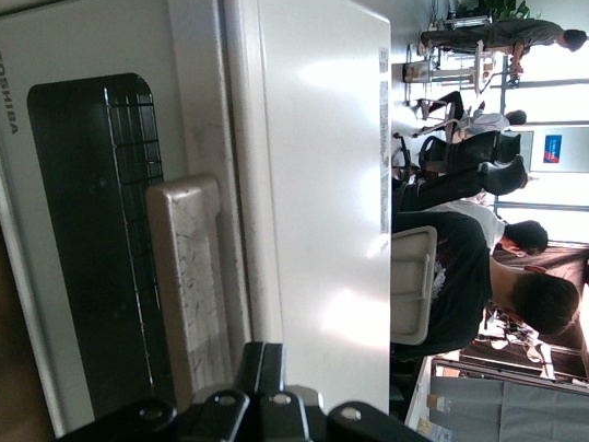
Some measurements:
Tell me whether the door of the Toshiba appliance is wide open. No, it is shut.
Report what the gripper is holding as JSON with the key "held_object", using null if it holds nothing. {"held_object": null}
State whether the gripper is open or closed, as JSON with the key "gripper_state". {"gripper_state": "closed"}
Nearer to camera: the spot at [80, 425], or the silver bar handle located at [188, 281]? silver bar handle located at [188, 281]
Are the camera and the spot at [342, 182] less than 0.1 m apart? (Y/N) N
